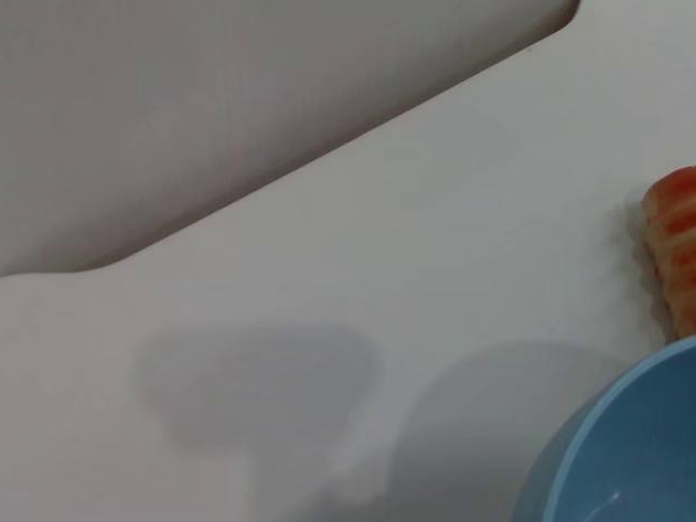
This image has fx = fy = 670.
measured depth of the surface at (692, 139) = 371 millimeters
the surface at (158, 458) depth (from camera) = 272 millimeters
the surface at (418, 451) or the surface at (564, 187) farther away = The surface at (564, 187)
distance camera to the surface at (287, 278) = 317 millimeters
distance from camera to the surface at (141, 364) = 292 millimeters
